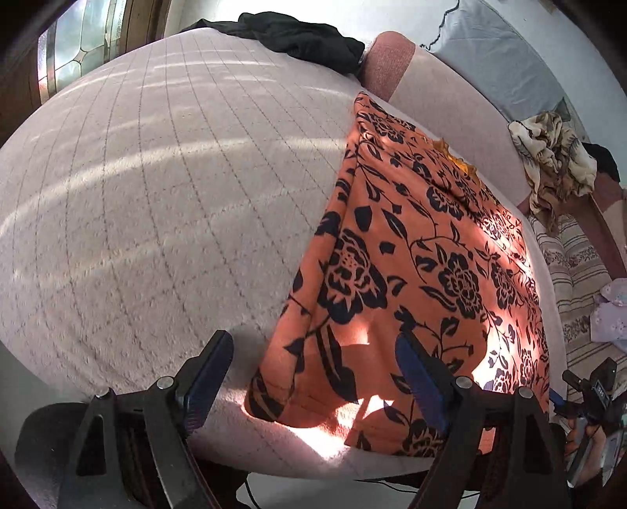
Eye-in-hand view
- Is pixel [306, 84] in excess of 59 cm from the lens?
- No
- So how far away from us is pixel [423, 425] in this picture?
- Approximately 12.9 cm
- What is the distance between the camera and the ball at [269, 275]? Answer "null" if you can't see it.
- null
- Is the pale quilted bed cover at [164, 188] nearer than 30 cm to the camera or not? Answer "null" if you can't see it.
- Yes
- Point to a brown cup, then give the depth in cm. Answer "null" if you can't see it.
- null
